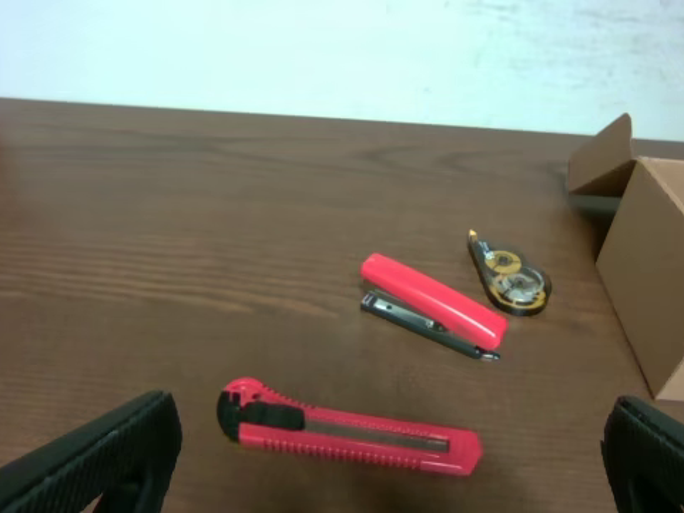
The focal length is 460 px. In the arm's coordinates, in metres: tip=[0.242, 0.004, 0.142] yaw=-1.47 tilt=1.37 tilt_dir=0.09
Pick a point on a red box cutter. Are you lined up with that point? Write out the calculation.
Red box cutter: pixel (267, 421)
Spot straight below the gripper: below the picture
Error right in the picture: about -0.058 m
Error up in the picture: about 0.086 m
Picture right, in the arm's axes = (cos(yaw), sin(yaw)) = (cos(-1.47), sin(-1.47)) = (0.101, -0.995)
Picture up, in the arm's axes = (-sin(yaw), cos(yaw)) = (0.995, 0.101)
Move = error right * picture right + error up * picture up = -0.058 * (0.101, -0.995) + 0.086 * (0.995, 0.101) = (0.080, 0.066) m
New position = tip + move = (0.242, 0.004) + (0.080, 0.066) = (0.322, 0.070) m
Distance to move = sqrt(0.080^2 + 0.066^2) = 0.104 m
Lined up (within 0.02 m)? 0.104 >= 0.02, so no
